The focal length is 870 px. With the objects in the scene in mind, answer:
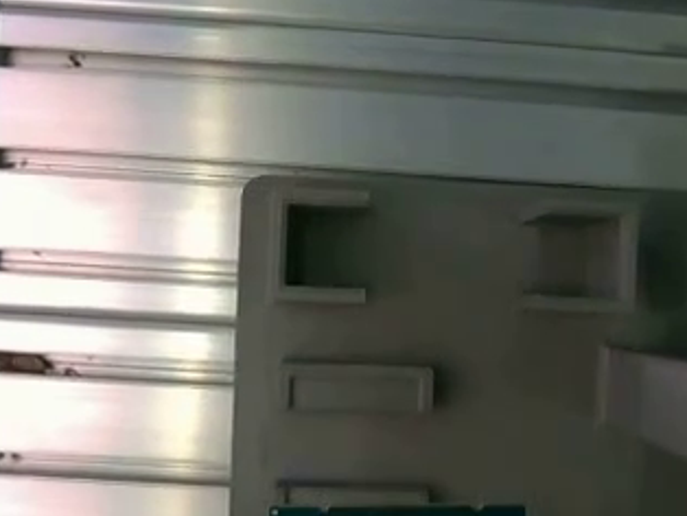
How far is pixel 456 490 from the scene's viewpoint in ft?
1.09

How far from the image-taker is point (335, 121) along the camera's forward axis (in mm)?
342

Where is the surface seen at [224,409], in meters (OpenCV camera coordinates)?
(-0.047, 0.059, 0.337)

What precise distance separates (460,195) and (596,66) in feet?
0.25

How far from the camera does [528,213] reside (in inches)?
12.55

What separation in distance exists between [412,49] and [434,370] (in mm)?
126

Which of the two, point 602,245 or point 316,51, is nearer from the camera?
point 602,245

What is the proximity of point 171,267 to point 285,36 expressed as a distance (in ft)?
0.33

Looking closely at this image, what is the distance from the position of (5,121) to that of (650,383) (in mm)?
258

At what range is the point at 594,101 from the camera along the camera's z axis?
0.35 meters

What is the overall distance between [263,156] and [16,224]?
10.0 cm

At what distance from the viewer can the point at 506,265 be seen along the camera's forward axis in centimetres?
33.6

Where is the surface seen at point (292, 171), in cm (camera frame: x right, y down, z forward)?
(-2.0, -3.4, 34.1)

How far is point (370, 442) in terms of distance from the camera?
332mm

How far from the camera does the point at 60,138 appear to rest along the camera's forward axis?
340 millimetres

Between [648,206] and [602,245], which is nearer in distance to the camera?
[602,245]

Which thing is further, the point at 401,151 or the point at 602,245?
the point at 401,151

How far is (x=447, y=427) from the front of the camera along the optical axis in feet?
1.10

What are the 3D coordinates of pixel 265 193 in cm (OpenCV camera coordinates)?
(-3.0, -2.4, 33.3)

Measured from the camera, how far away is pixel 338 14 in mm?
345

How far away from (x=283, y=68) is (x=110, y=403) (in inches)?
5.82
